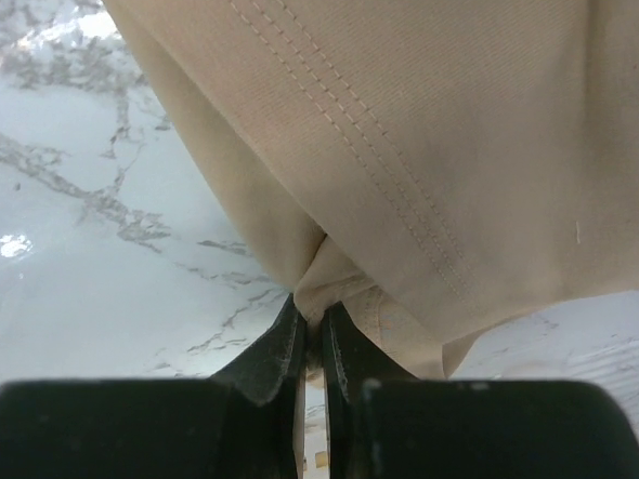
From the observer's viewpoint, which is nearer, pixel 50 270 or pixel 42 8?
pixel 42 8

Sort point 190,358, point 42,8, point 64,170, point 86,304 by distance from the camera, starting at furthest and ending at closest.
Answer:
point 190,358
point 86,304
point 64,170
point 42,8

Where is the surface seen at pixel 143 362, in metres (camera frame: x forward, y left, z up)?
(0.160, 0.067, -0.047)

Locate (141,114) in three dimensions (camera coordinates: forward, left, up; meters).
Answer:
(0.102, 0.043, 0.030)

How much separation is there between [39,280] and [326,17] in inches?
4.43

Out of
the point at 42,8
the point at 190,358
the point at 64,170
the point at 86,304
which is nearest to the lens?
the point at 42,8

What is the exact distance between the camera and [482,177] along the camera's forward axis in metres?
0.117

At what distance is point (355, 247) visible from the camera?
116 millimetres

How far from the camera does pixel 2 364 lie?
14.9 centimetres

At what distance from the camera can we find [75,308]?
138 mm

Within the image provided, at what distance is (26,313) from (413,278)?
0.124m

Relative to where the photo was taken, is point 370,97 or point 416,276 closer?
point 370,97

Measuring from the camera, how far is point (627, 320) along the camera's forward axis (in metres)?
0.197

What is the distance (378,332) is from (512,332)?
7.3cm

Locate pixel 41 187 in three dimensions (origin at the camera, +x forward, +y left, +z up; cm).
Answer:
(11.0, 7.3, 1.4)

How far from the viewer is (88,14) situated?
0.088m

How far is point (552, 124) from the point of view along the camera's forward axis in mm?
116

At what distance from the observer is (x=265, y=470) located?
0.055 meters

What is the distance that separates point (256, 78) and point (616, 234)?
126 millimetres

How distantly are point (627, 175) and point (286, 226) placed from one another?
104 mm

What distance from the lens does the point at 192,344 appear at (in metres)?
0.158

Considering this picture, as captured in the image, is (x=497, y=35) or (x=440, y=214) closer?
(x=497, y=35)
